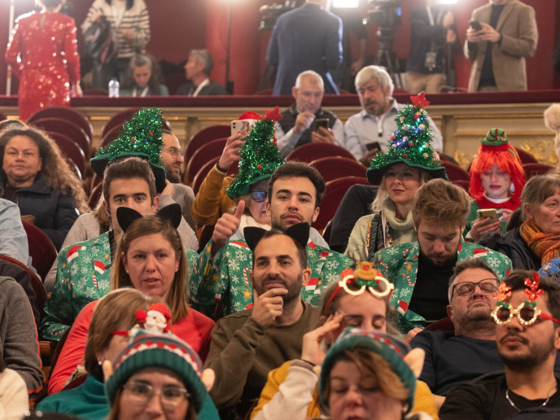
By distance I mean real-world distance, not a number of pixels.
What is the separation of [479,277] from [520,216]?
1.95m

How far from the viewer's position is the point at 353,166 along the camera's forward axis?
10.7 meters

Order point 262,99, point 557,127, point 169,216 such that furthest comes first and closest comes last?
point 262,99 → point 557,127 → point 169,216

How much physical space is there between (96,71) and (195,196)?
10.6 meters

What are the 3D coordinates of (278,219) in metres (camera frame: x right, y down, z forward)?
(0.00, 0.04, 7.64)

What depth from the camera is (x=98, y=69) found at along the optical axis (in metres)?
20.5

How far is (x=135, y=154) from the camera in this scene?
28.7ft

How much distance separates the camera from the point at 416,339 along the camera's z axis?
6.55 metres

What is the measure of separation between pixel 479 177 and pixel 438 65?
991 cm

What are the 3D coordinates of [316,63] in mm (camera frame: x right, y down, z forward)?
(280, -1131, 15344)

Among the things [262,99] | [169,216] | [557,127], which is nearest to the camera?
[169,216]

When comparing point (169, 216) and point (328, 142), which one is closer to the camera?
point (169, 216)

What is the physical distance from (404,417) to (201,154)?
8.12 m

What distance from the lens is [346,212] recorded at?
8913mm

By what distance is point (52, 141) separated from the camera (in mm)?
9951

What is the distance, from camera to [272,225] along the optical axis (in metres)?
7.73

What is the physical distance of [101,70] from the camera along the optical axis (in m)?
20.4

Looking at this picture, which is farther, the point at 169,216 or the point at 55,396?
the point at 169,216

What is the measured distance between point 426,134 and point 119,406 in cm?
442

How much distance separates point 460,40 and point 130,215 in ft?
51.0

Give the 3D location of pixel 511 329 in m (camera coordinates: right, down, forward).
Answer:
(0.67, 0.34, 5.69)

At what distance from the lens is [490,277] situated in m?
6.46

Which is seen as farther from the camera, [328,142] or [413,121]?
[328,142]
